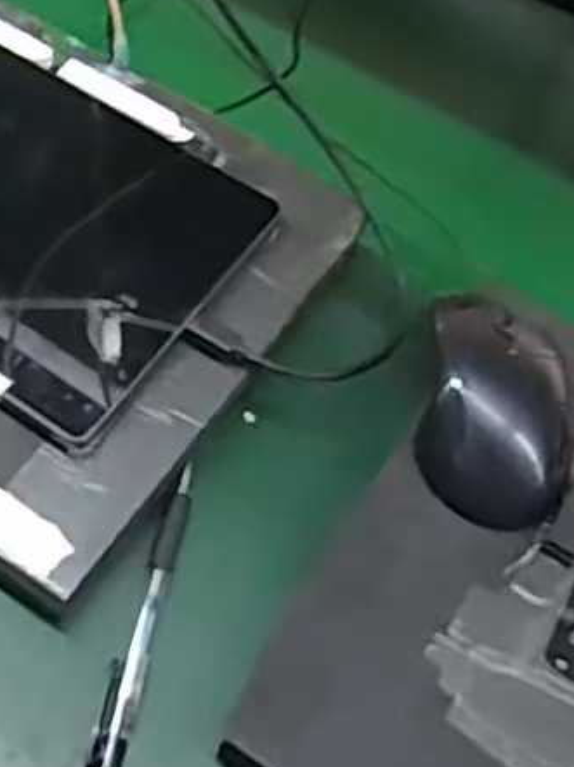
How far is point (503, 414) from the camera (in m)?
0.474
